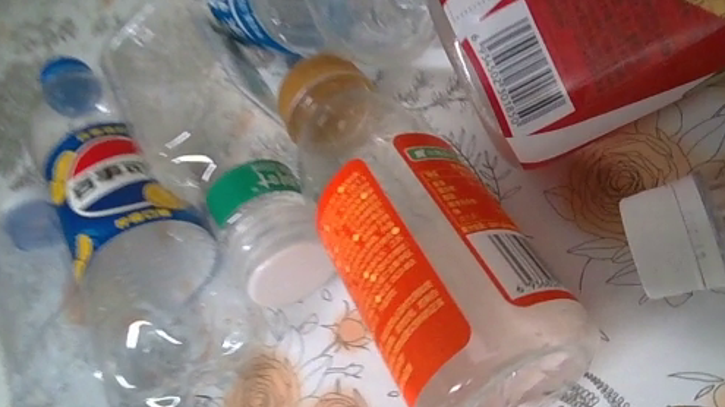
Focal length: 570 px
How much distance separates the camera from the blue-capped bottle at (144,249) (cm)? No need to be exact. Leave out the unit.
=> 23
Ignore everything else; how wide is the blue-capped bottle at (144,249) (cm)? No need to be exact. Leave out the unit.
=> 5
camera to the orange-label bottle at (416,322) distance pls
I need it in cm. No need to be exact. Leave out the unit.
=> 15
